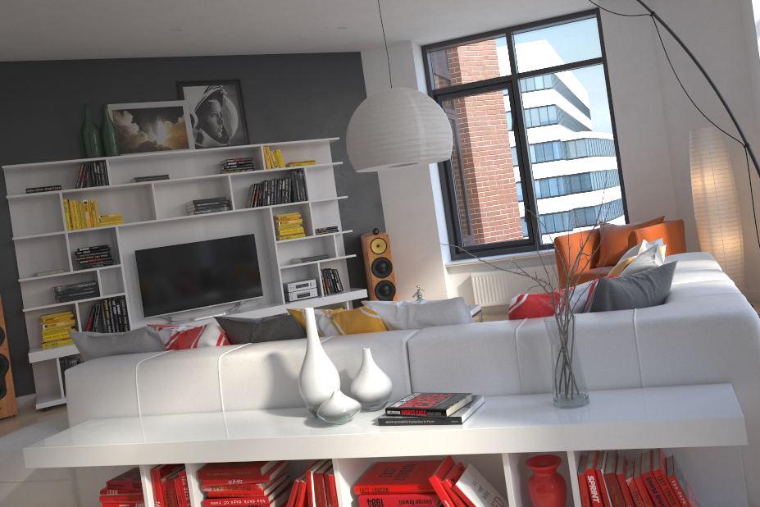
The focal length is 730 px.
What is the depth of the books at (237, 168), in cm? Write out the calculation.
Edge pixels: (221, 168), (254, 166)
Actual span ≈ 32.2 cm
Span in pixels = √((254 - 221)² + (168 - 166)²) = 33 px
Distance = focal length × actual span / span in pixels = 730 × 32.2 / 33 = 712.3 cm
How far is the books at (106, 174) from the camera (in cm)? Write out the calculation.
Edge pixels: (104, 160), (107, 185)
Actual span ≈ 22.3 cm
Span in pixels = √((107 - 104)² + (185 - 160)²) = 25 px
Distance = focal length × actual span / span in pixels = 730 × 22.3 / 25 = 651.2 cm
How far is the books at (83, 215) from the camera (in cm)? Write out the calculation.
Edge pixels: (82, 200), (86, 228)
Actual span ≈ 24.9 cm
Span in pixels = √((86 - 82)² + (228 - 200)²) = 28 px
Distance = focal length × actual span / span in pixels = 730 × 24.9 / 28 = 649.2 cm
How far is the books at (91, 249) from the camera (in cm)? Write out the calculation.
Edge pixels: (76, 251), (110, 247)
Actual span ≈ 30.2 cm
Span in pixels = √((110 - 76)² + (251 - 247)²) = 34 px
Distance = focal length × actual span / span in pixels = 730 × 30.2 / 34 = 648.4 cm
